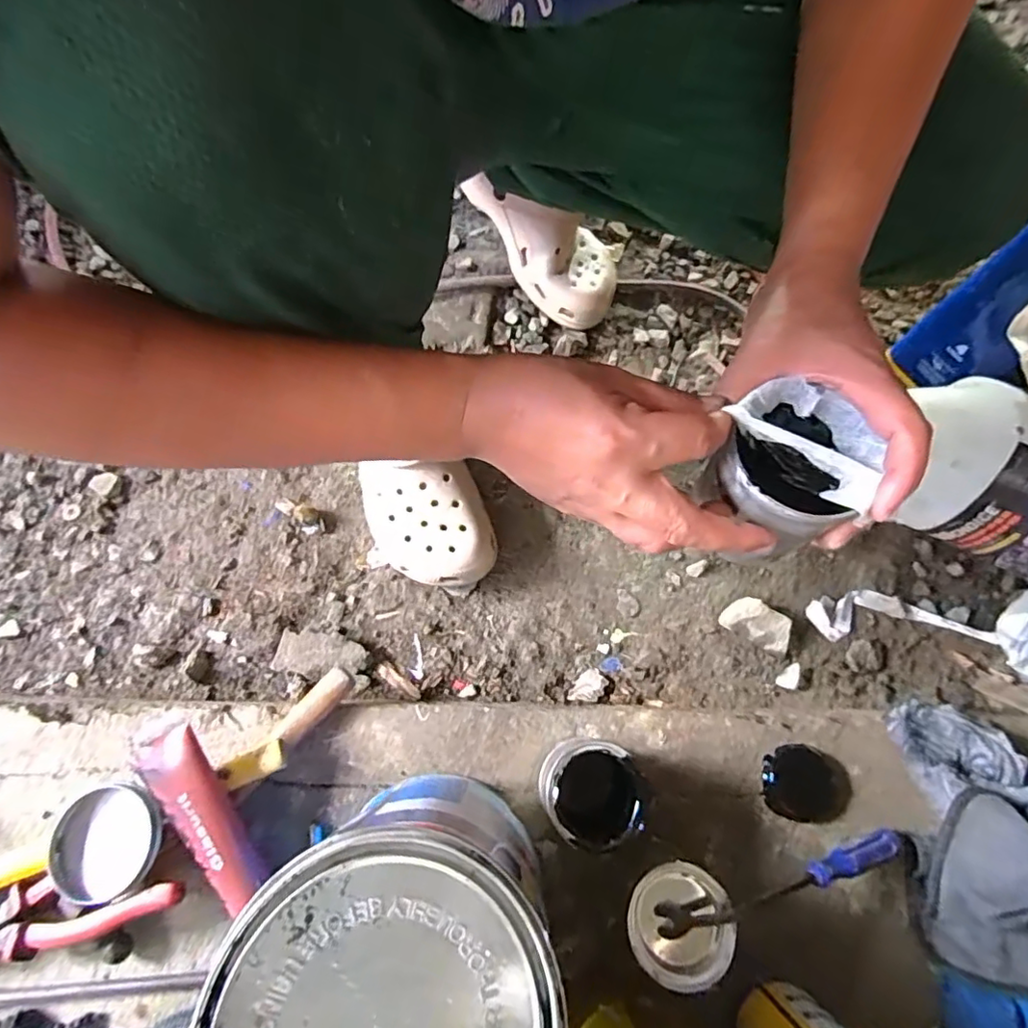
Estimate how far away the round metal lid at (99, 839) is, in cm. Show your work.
Edge pixels: (105, 785), (105, 905)
Real span ≈ 8.9 cm
Apparent span = 905 − 785 = 120 px
Focal length ≈ 570 px
Depth = focal length × real span / apparent span = 570 × 8.9 / 120 = 42.3 cm
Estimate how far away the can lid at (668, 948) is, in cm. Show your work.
Edge pixels: (682, 861), (682, 994)
Real span ≈ 9.3 cm
Apparent span = 994 − 861 = 133 px
Depth = focal length × real span / apparent span = 570 × 9.3 / 133 = 39.9 cm
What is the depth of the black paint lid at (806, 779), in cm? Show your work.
Edge pixels: (761, 785), (850, 785)
Real span ≈ 7.5 cm
Apparent span = 850 − 761 = 89 px
Depth = focal length × real span / apparent span = 570 × 7.5 / 89 = 48.0 cm
